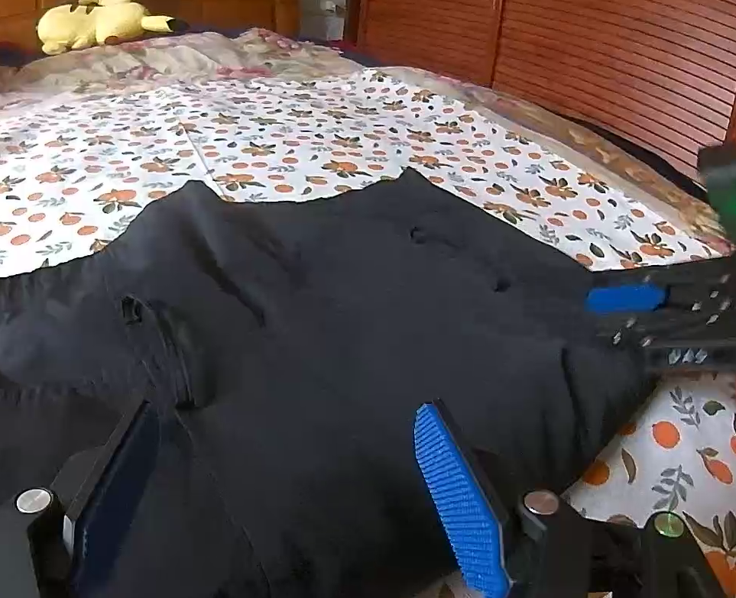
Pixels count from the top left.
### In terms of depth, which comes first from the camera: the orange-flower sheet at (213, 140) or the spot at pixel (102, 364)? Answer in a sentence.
I'd say the spot at pixel (102, 364).

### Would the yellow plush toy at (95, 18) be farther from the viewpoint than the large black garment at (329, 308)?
yes

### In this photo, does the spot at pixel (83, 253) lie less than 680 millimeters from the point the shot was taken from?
yes

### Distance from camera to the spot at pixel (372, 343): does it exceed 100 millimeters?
yes

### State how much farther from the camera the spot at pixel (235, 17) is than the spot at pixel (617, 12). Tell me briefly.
by 817 millimeters

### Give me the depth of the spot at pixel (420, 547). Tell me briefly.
About 164 millimeters.

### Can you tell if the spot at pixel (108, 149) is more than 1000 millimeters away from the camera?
no

